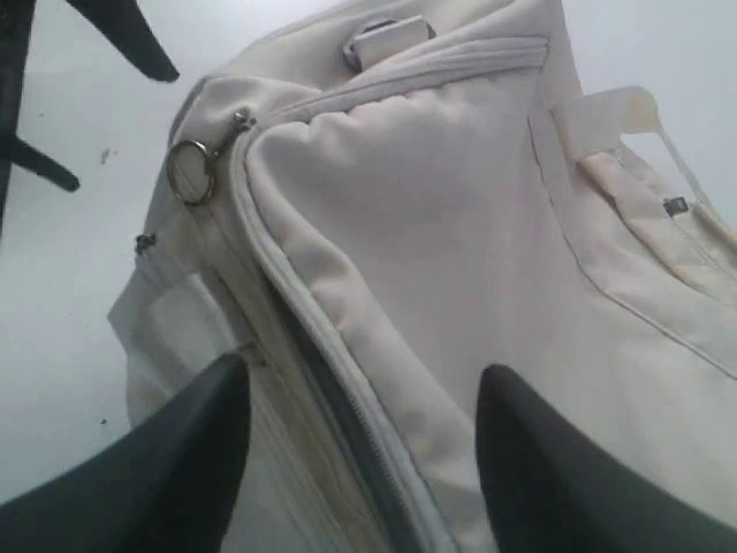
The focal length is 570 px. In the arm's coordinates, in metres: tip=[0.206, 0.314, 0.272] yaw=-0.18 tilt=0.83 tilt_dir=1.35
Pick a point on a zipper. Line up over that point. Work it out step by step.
Zipper: at (344, 426)
Spot straight below the gripper: (349, 454)
Error right in the picture ≈ -0.001 m
Error up in the picture ≈ 0.008 m
Picture right, in the arm's axes = (cos(yaw), sin(yaw)) = (cos(-0.18), sin(-0.18)) = (0.984, -0.179)
Picture up, in the arm's axes = (-sin(yaw), cos(yaw)) = (0.179, 0.984)
Move = error right * picture right + error up * picture up = -0.001 * (0.984, -0.179) + 0.008 * (0.179, 0.984) = (0.000, 0.008) m
Goal = tip + move = (0.206, 0.314) + (0.000, 0.008) = (0.206, 0.322) m
Distance to move = sqrt(0.000^2 + 0.008^2) = 0.008 m
Lined up before the move (within 0.02 m)? 0.008 < 0.02, so yes
